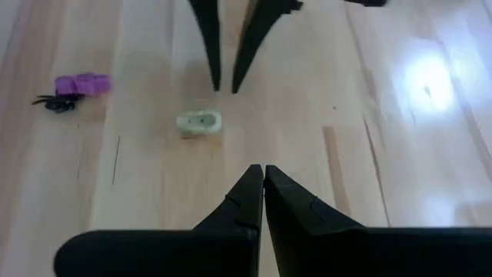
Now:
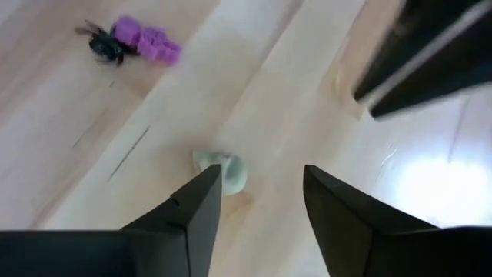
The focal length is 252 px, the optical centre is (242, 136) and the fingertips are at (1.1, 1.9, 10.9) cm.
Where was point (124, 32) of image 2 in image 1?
[63, 85]
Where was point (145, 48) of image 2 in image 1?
[84, 88]
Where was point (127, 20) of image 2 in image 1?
[61, 78]
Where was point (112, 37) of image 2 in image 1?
[58, 95]
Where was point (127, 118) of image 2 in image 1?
[100, 140]
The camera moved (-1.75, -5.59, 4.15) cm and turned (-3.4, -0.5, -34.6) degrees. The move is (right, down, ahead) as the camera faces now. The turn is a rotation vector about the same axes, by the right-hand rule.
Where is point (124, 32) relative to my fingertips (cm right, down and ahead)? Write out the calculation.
Match in image 1: (63, 85)
Lens distortion: small
Without the rotation = (63, 85) rotated by (3.4, 0.5, 34.6) degrees = (128, -24)
Disparity in y = -24 - 32 = -56 px
Pixels from centre = -24 - 136 = -160 px
Depth = (focal length * move down - pixels from centre * move ahead) / disparity = (252 * (-5.59) - (-160) * 4.15) / (-56) = (-1408.68 - (-664)) / (-56) = -744.68 / (-56) = 13.3 cm
Right of the camera = (x - centre x) * depth / focal length = (124 - 242) * 13.3 / 252 = -6.2 cm
Down from the camera = (y - centre y) * depth / focal length = (32 - 136) * 13.3 / 252 = -5.5 cm
Offset = (right, down, depth) - fingertips = (-6.2, -5.5, 13.3) - (1.1, 1.9, 10.9) = (-7.3, -7.4, 2.4) cm
If I closed now, would that point be between the fingertips? no
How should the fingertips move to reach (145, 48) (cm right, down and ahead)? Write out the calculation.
Match in image 1: (84, 88)
Lens distortion: small
Without the rotation = (84, 88) rotated by (3.4, 0.5, 34.6) degrees = (144, -9)
Disparity in y = -9 - 48 = -57 px
Pixels from centre = -9 - 136 = -145 px
Depth = (focal length * move down - pixels from centre * move ahead) / disparity = (252 * (-5.59) - (-145) * 4.15) / (-57) = (-1408.68 - (-601.75)) / (-57) = -806.93 / (-57) = 14.2 cm
Right of the camera = (x - centre x) * depth / focal length = (145 - 242) * 14.2 / 252 = -5.5 cm
Down from the camera = (y - centre y) * depth / focal length = (48 - 136) * 14.2 / 252 = -5.0 cm
Offset = (right, down, depth) - fingertips = (-5.5, -5.0, 14.2) - (1.1, 1.9, 10.9) = (-6.6, -6.9, 3.3) cm
If I closed now, would that point be between the fingertips? no
